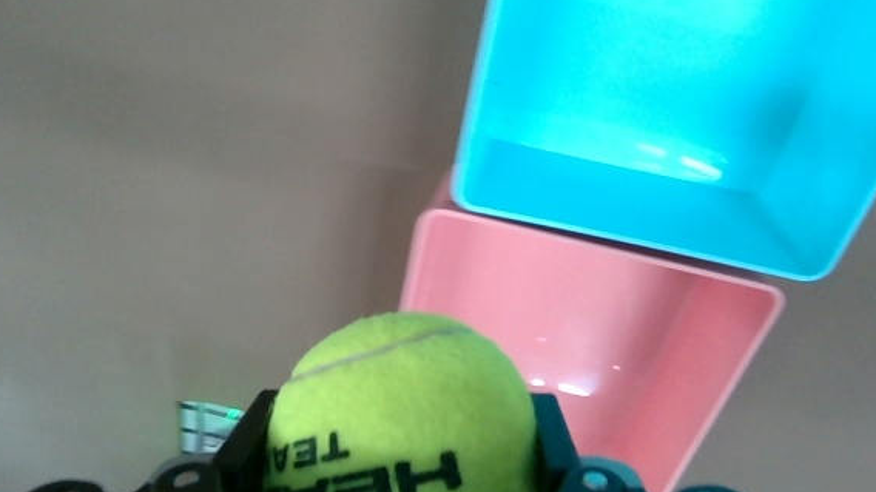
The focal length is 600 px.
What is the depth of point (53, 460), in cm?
71.2
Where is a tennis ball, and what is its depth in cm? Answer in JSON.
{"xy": [401, 469], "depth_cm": 11.5}
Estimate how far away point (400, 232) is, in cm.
50.8
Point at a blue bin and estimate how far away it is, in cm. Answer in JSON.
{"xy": [710, 65], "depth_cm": 41.6}
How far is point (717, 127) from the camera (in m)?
0.43
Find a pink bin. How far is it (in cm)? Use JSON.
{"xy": [643, 340], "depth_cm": 53.1}
